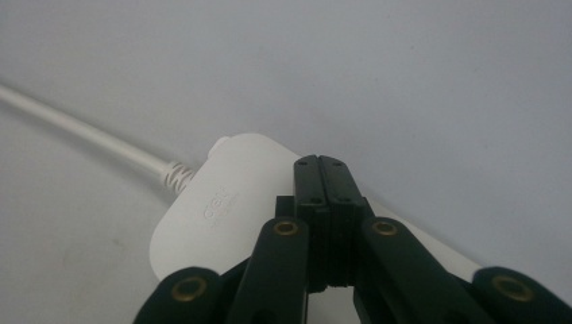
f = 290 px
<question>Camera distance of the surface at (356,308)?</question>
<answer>about 75 mm</answer>
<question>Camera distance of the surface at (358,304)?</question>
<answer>about 74 mm</answer>
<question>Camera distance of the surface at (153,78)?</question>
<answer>about 164 mm</answer>
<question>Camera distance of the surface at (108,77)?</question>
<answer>about 164 mm</answer>
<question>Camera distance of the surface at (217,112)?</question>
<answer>about 158 mm</answer>
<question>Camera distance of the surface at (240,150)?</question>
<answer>about 118 mm</answer>
